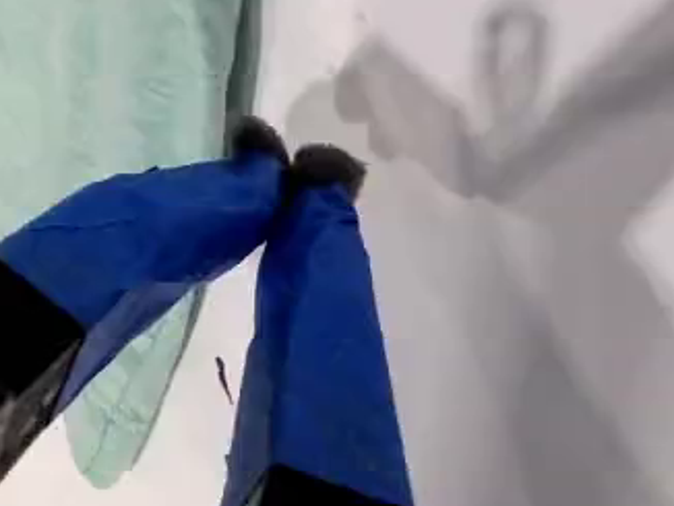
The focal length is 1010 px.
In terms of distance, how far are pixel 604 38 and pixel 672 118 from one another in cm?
1.7

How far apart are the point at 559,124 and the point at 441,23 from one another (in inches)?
1.12

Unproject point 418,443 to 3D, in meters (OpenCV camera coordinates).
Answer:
(0.017, 0.039, 0.208)

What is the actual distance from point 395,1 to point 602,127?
0.148 ft

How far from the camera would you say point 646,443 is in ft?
0.580

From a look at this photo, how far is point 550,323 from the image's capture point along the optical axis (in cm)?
18.3

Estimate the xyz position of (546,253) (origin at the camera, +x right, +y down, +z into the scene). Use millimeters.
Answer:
(36, 0, 180)

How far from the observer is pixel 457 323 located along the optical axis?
19.6 centimetres

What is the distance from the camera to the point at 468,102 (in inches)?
7.17

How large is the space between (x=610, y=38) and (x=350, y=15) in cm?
5.2

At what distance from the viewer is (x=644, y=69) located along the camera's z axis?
16.1 cm

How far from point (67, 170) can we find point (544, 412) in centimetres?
13.9

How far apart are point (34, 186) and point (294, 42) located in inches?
4.03

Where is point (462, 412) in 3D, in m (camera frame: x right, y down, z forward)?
(0.024, 0.031, 0.200)

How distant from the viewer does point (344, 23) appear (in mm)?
196

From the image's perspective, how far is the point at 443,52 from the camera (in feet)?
0.600

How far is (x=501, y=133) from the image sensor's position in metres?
0.179

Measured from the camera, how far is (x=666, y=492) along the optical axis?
176mm
